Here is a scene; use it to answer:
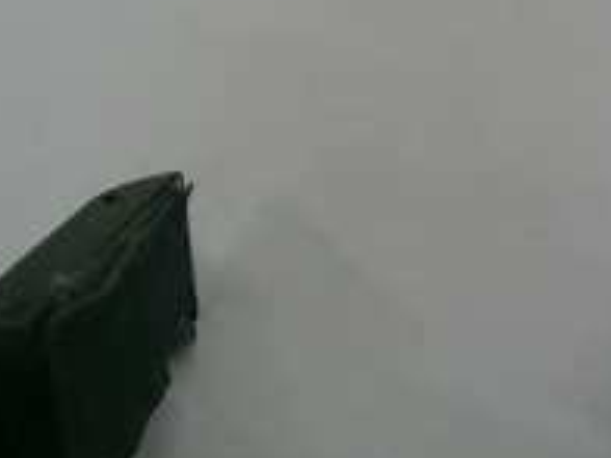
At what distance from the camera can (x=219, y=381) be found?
10.3 cm

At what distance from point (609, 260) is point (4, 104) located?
0.356ft

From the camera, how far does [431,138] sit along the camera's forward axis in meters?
0.115

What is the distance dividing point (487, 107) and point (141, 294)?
6.8 cm

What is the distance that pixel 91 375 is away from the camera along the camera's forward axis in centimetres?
7.1

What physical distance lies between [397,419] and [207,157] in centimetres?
5.4

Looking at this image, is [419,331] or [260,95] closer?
[419,331]

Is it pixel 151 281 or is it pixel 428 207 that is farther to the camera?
pixel 428 207

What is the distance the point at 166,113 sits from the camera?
124 millimetres

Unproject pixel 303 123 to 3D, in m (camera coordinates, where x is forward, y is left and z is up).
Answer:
(0.120, 0.000, 0.019)

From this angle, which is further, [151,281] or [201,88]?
[201,88]

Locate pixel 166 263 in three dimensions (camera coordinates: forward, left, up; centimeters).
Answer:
(8.6, 1.6, -0.4)

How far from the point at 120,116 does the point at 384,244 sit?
53 mm

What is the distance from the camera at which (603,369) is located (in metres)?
0.096

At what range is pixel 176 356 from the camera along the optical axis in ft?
0.348

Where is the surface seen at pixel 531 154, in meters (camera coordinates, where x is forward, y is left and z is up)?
(0.111, -0.039, 0.013)

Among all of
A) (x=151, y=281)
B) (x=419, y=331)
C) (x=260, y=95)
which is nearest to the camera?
(x=151, y=281)

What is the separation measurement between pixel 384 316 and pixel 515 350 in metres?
0.020

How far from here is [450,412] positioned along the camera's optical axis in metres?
0.097

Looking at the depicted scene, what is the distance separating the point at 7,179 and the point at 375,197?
0.205ft

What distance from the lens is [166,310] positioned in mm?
86

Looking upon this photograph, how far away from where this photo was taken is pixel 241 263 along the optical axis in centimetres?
11.0

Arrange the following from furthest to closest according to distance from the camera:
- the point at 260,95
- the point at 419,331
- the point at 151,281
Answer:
1. the point at 260,95
2. the point at 419,331
3. the point at 151,281
